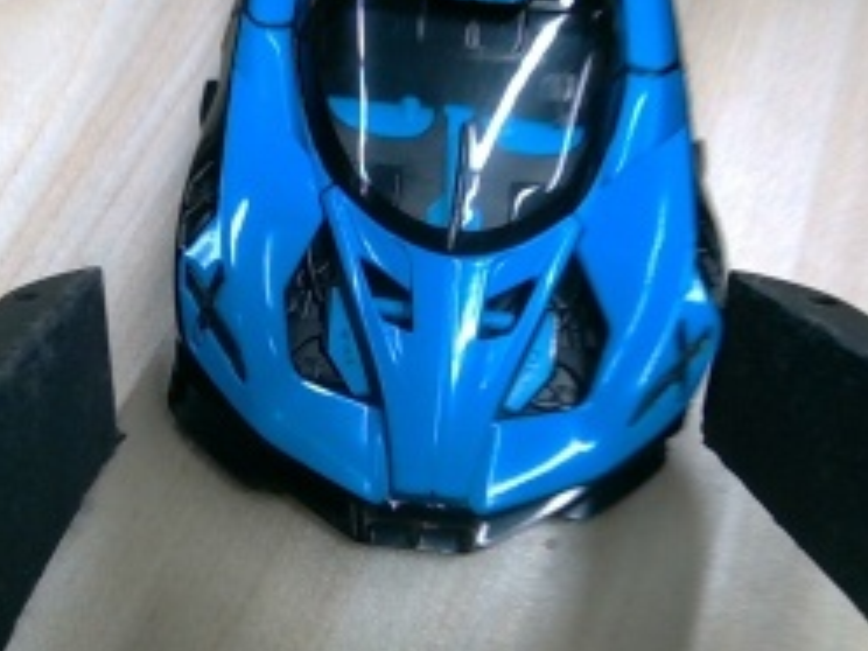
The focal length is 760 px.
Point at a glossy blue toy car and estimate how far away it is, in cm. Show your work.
Position in the image: (449, 281)
Edges: (187, 194), (698, 194)
Apparent size = 698 − 187 = 511 px
True size ≈ 6.4 cm
Distance = focal length × true size / apparent size = 760 × 6.4 / 511 = 9.5 cm
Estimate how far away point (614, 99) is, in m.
0.102
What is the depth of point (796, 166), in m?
0.128
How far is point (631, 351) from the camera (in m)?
0.090
